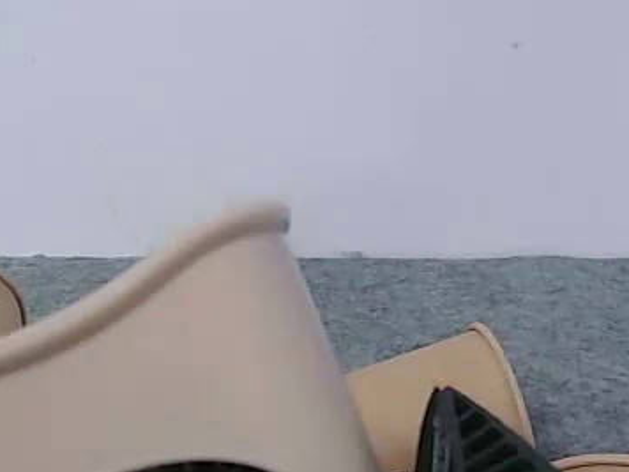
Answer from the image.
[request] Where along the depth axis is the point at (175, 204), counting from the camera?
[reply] 49.8 centimetres or so.
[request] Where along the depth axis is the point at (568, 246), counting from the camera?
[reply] 50.1 centimetres or so.
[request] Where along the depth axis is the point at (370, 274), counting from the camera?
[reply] 49.8 centimetres or so.
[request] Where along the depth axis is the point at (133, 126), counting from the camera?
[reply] 47.8 centimetres or so.
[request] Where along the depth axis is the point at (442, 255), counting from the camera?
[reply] 51.0 centimetres or so.
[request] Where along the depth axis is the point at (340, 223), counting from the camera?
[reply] 50.1 centimetres or so.
